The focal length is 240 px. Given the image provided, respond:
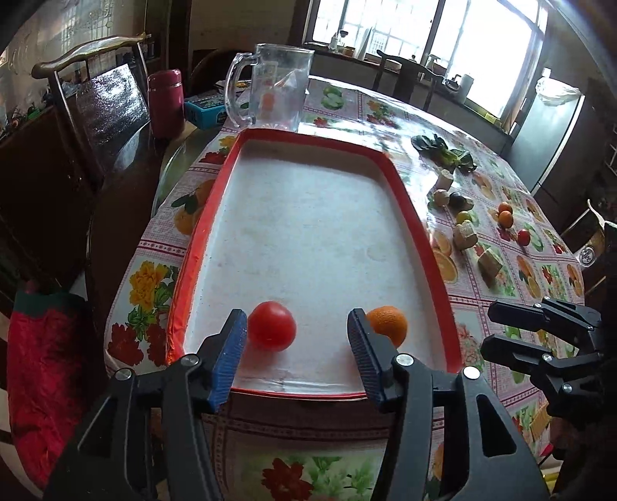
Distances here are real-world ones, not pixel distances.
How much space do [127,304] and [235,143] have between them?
0.689 ft

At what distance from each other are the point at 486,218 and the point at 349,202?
0.293 meters

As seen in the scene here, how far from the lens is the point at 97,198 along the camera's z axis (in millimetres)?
254

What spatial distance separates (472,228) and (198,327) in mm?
311

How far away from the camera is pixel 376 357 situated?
0.258 ft

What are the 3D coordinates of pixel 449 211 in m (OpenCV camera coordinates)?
(0.233, -0.064, 0.306)

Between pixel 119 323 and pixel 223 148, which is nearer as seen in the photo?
pixel 119 323

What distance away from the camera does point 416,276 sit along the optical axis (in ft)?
0.694

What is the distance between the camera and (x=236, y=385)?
0.134m

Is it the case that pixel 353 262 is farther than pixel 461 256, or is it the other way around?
pixel 461 256

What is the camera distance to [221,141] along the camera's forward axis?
0.314 metres

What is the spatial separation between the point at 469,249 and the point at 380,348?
27.3 cm

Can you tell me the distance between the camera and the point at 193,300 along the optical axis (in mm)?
160

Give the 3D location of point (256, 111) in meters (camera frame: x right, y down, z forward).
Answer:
(-0.056, -0.197, 0.286)

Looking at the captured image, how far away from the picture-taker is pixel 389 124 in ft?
1.426

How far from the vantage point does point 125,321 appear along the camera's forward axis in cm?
14.7

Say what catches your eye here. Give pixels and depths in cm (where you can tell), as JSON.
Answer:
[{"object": "orange", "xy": [388, 326], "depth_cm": 14.5}, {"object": "glass pitcher", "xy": [276, 91]}, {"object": "red tomato", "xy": [272, 326], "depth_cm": 13.6}, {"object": "maroon flask", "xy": [166, 102], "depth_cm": 31.3}, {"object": "chair", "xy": [96, 108]}, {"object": "red-rimmed white tray", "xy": [405, 200], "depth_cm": 25.4}]
